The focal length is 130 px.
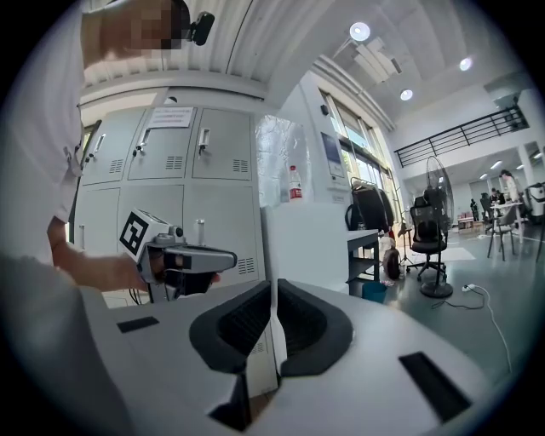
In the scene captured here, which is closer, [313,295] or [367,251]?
[313,295]

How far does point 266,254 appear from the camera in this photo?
22.68 inches

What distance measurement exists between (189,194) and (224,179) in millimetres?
158

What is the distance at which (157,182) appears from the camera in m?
0.40

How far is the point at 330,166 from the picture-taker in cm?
150.8

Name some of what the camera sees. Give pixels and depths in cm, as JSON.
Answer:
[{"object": "white panel", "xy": [306, 248], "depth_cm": 58.6}]

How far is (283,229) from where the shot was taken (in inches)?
21.50

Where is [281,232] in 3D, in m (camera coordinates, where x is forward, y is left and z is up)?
(0.540, -0.032, -0.061)

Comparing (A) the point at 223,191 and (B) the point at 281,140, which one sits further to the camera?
(B) the point at 281,140

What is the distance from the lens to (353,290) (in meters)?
1.07

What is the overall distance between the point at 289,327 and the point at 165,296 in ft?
0.62

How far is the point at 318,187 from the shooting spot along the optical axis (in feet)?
4.42

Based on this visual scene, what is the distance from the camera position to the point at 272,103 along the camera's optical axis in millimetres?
1229

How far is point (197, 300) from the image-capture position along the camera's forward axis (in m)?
0.07

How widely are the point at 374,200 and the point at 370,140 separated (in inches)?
143.09

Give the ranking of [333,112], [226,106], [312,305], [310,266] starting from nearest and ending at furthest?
[312,305], [310,266], [226,106], [333,112]

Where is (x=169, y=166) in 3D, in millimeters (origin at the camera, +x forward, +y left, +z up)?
(424, 432, 211)

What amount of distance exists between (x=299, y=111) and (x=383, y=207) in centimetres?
177.3
